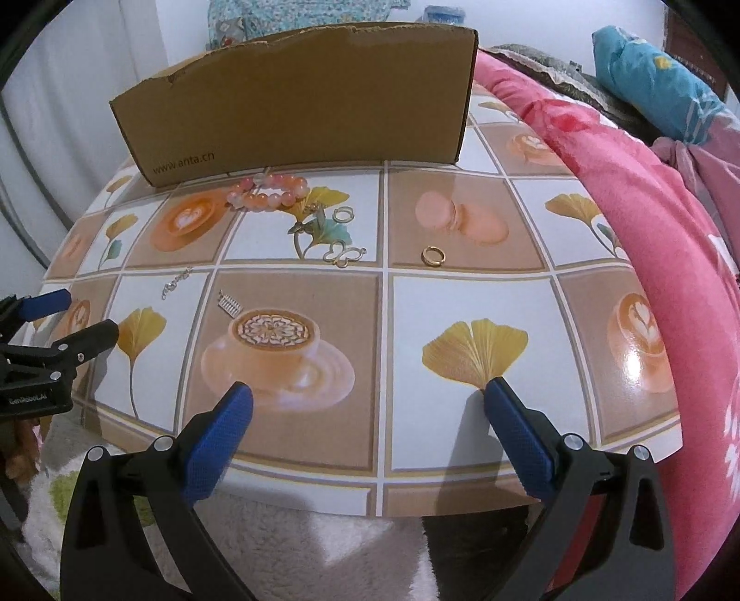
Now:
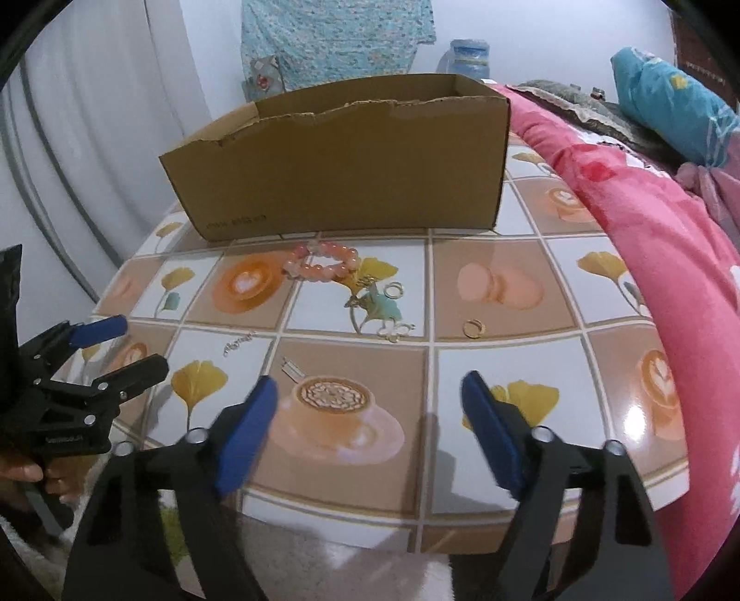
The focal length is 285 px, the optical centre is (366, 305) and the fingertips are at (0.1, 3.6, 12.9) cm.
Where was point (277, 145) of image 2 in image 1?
[228, 75]
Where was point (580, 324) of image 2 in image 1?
[549, 266]
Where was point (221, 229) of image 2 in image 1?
[168, 173]
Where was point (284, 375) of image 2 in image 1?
[219, 311]
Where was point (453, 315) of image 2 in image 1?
[410, 241]
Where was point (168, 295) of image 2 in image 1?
[111, 244]
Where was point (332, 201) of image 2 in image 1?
[282, 131]
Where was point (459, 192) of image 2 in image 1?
[419, 122]
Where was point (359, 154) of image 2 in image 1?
[313, 81]
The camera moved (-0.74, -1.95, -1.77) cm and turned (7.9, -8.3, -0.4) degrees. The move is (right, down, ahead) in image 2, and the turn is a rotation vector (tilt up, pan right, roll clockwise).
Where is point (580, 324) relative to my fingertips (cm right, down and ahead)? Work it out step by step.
Match in image 1: (549, 266)
Lens distortion: too large to triangulate
Estimated depth ≈ 13.9 cm
Right of the camera ≈ 13.3 cm
Down from the camera ≈ 1.2 cm
From the fingertips = (right, down, depth) − fingertips = (13.3, 1.2, 13.9) − (0.1, 3.6, 12.9) = (13.2, -2.4, 1.0) cm
Between the fingers? no
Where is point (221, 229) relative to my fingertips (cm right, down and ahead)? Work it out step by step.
Match in image 1: (168, 173)
Lens distortion: too large to triangulate
Estimated depth ≈ 25.8 cm
Right of the camera ≈ -14.9 cm
Down from the camera ≈ -7.8 cm
From the fingertips = (right, down, depth) − fingertips = (-14.9, -7.8, 25.8) − (0.1, 3.6, 12.9) = (-15.0, -11.4, 12.9) cm
Between the fingers? no
